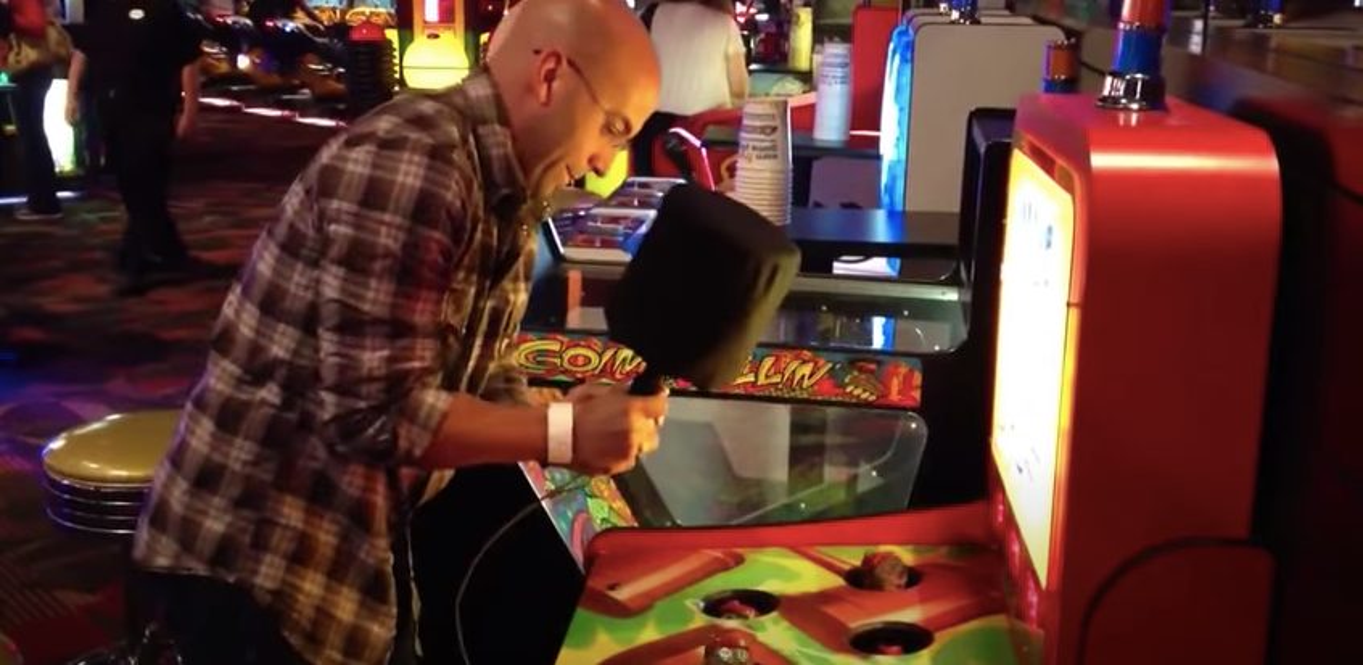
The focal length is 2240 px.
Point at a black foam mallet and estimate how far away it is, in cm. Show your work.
Pixel: (700, 290)
Opposite edges: (641, 393), (747, 206)
Apparent size = √((747 − 641)² + (393 − 206)²) = 215 px
True size ≈ 21.8 cm
Depth = focal length × true size ÷ apparent size = 2240 × 21.8 ÷ 215 = 227.1 cm
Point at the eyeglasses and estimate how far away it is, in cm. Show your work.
Pixel: (612, 118)
Opposite edges: (539, 49), (628, 145)
Apparent size = √((628 − 539)² + (145 − 49)²) = 131 px
True size ≈ 14.0 cm
Depth = focal length × true size ÷ apparent size = 2240 × 14.0 ÷ 131 = 239.4 cm
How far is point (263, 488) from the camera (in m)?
2.426
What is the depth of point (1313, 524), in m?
2.089
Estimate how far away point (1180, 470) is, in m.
2.106
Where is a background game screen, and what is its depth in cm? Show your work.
Pixel: (1033, 350)
Opposite edges: (1037, 166), (1043, 585)
Apparent size = √((1043 − 1037)² + (585 − 166)²) = 419 px
True size ≈ 43.6 cm
Depth = focal length × true size ÷ apparent size = 2240 × 43.6 ÷ 419 = 233.1 cm
